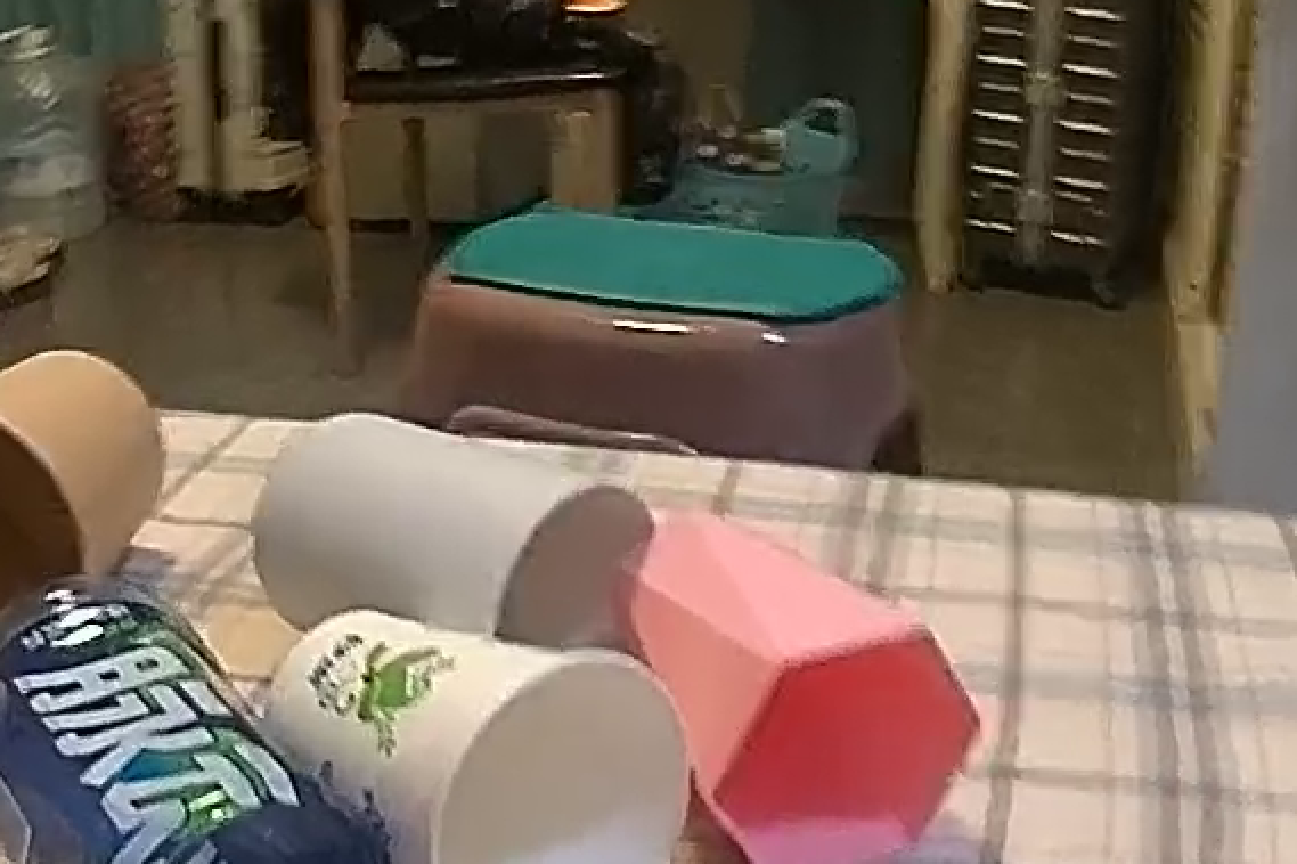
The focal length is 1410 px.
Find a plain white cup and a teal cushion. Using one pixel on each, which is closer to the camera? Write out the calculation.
Plain white cup: pixel (447, 525), depth ≈ 35.3 cm
Teal cushion: pixel (671, 270), depth ≈ 94.3 cm
Depths: 35.3 < 94.3
Answer: plain white cup
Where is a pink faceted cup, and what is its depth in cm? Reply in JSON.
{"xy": [801, 696], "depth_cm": 29.9}
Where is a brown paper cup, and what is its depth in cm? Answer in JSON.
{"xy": [3, 502], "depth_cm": 44.6}
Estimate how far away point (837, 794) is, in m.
0.314
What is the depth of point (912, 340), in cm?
228.1
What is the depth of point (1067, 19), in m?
2.250
